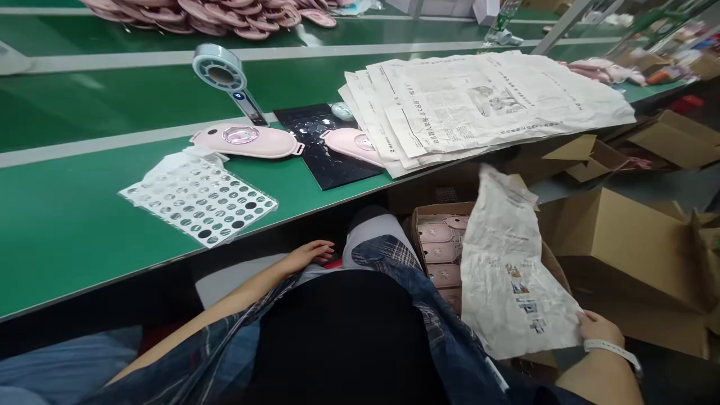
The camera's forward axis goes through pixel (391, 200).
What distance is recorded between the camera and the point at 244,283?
323 mm

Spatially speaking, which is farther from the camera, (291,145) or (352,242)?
(352,242)

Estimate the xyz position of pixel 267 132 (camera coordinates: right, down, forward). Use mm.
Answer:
(-240, -173, 338)

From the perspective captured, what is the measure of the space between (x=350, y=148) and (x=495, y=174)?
38.7 centimetres

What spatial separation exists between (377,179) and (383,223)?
0.680 feet

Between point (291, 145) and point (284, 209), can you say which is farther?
point (291, 145)

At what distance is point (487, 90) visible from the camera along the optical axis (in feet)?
1.33

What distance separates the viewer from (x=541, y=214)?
1235mm

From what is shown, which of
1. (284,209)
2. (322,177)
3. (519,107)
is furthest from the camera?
(519,107)

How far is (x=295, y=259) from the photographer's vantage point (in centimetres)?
38.2

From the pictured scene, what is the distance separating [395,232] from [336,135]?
0.35 metres

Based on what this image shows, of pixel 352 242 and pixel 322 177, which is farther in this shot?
pixel 352 242

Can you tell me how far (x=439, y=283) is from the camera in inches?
23.92

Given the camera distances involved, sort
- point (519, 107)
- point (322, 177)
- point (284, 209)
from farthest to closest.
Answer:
point (519, 107) > point (322, 177) > point (284, 209)

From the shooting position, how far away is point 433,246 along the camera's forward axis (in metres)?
0.68

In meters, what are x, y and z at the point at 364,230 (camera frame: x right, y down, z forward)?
(-0.073, 0.108, 0.489)

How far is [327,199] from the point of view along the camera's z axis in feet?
1.09

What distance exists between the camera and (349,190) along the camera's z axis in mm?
347

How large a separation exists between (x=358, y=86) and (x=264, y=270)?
0.58 meters

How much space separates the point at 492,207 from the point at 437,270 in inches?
14.63

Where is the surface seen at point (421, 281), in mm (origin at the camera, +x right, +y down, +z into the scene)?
(56, 198, 325)

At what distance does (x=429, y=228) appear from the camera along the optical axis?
701 mm

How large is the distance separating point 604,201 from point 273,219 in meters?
1.46
